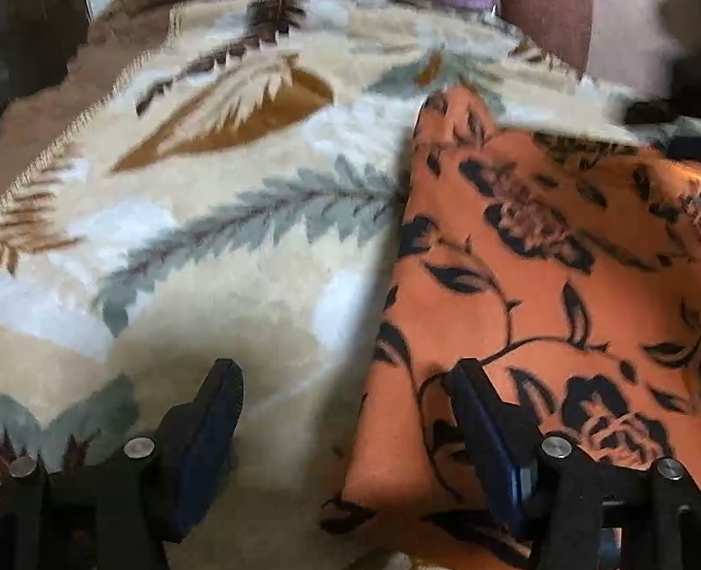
Question: What's the difference between how far the surface at column 399, row 3 is and how far the leaf-patterned blanket @ column 210, row 227 is from the camera? Round it. Say it as you would aloud.
Answer: sixteen centimetres

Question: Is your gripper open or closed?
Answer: Your gripper is open.

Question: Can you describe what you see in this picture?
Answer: Two black gripper fingers are held above a cream blanket with a leaf print, with an orange cloth with a dark floral pattern lying on it at the right.

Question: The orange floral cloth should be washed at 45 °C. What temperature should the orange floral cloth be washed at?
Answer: 45 °C

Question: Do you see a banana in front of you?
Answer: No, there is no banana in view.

